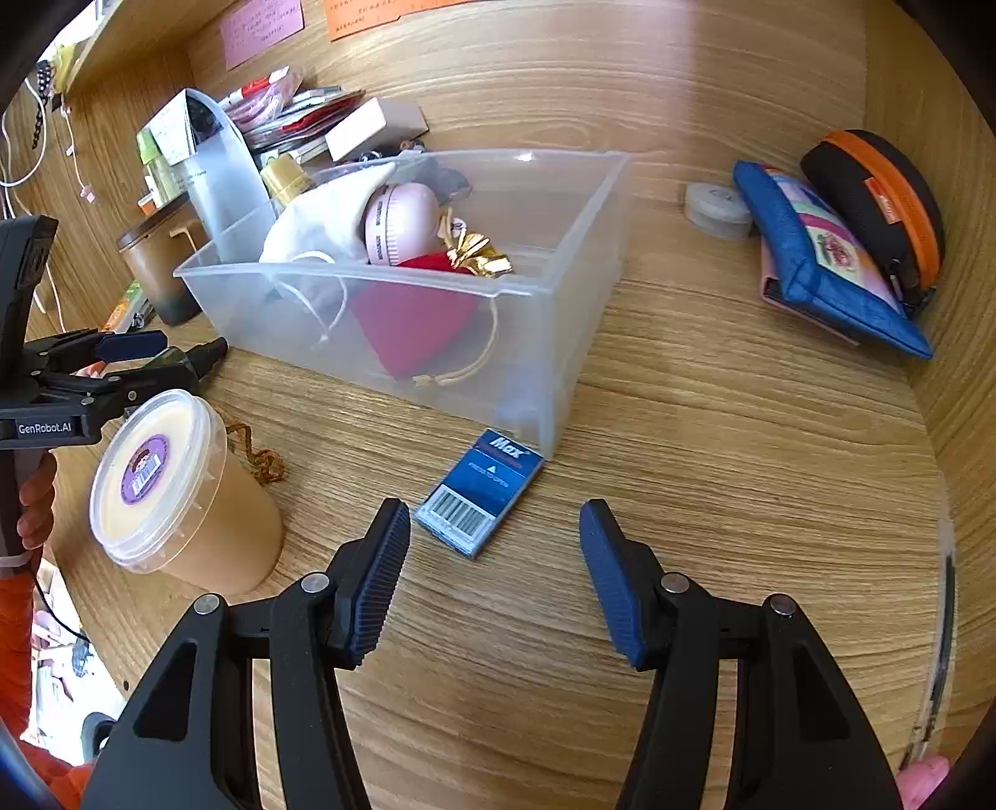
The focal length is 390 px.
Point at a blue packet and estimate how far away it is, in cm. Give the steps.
Pixel: (492, 473)
Edge pixels: (440, 540), (513, 441)
Size in pixels = √((513 − 440)² + (540 − 441)²) = 123 px
Physical size ≈ 4.7 cm
Distance = focal length × physical size ÷ size in pixels = 390 × 4.7 ÷ 123 = 14.9 cm
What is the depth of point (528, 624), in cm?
11.2
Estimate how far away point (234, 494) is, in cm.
10.8
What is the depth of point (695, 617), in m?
0.061
